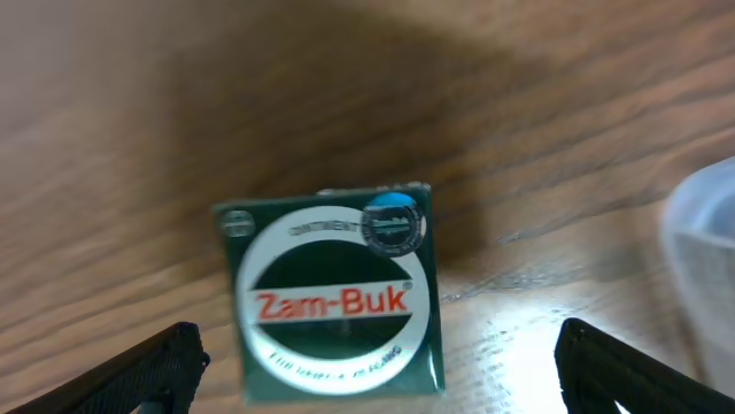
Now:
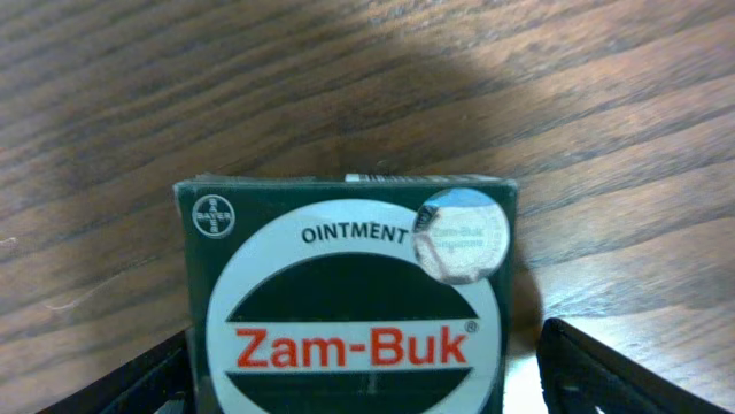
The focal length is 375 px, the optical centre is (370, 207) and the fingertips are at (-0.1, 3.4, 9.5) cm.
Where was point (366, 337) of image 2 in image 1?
[338, 295]
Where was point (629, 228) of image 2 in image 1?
[543, 220]
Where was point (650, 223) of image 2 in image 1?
[558, 216]
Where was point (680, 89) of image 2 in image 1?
[570, 115]
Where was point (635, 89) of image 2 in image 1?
[535, 117]
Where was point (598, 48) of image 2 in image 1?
[504, 90]
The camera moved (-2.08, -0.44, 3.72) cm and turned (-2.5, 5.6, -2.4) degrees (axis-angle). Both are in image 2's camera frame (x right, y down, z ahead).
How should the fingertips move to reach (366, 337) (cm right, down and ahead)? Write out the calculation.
Match in image 1: (338, 295)
Lens distortion: small
Corrected for the turn = (338, 295) rotated by (2.5, -5.6, 2.4) degrees = (298, 277)
Shift in x = 298 - 366 = -68 px
Pixels from centre = 298 - 370 = -72 px
Depth = (focal length × move right - pixels from centre × move ahead) / shift = (375 × (-2.08) - (-72) × 3.72) / (-68) = (-780 - (-267.84)) / (-68) = -512.16 / (-68) = 7.5 cm
Right of the camera = (x - centre x) × depth / focal length = (366 - 370) × 7.5 / 375 = -0.1 cm
Down from the camera = (y - centre y) × depth / focal length = (337 - 207) × 7.5 / 375 = 2.6 cm
From the fingertips = (right, down, depth) - fingertips = (-0.1, 2.6, 7.5) - (-0.1, 3.4, 9.5) = (0.0, -0.8, -2.0) cm
Between the fingers? maybe
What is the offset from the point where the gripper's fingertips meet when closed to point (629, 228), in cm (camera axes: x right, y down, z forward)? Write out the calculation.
Match in image 1: (543, 220)
Lens distortion: small
Corrected for the turn = (543, 220) rotated by (2.5, -5.6, 2.4) degrees = (500, 210)
Shift in x = 500 - 629 = -129 px
Pixels from centre = 500 - 370 = 130 px
Depth = (focal length × move right - pixels from centre × move ahead) / shift = (375 × (-2.08) - 130 × 3.72) / (-129) = (-780 - 483.6) / (-129) = -1263.6 / (-129) = 9.8 cm
Right of the camera ≈ 6.9 cm
Down from the camera ≈ 0.5 cm
From the fingertips = (right, down, depth) - fingertips = (6.9, 0.5, 9.8) - (-0.1, 3.4, 9.5) = (7.0, -2.9, 0.3) cm
Between the fingers? no
